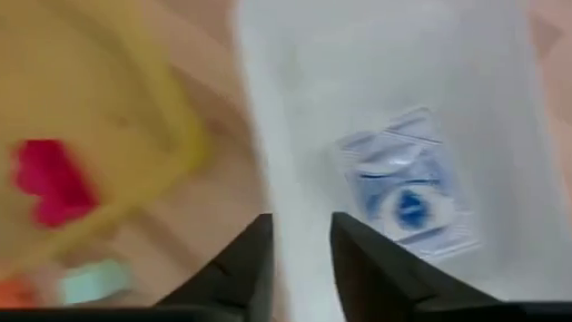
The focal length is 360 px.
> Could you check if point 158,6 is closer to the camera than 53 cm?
yes
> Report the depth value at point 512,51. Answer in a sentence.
The camera is 23.7 cm from point 512,51.
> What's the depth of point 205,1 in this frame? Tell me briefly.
28.0 cm or so.
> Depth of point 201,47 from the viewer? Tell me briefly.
Maybe 28.0 cm.
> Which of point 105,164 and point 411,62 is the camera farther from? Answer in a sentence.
Point 105,164 is further away.
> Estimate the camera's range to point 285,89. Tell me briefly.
26.5 cm, roughly.
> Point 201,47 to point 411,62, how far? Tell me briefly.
Somewhere around 15.3 cm.
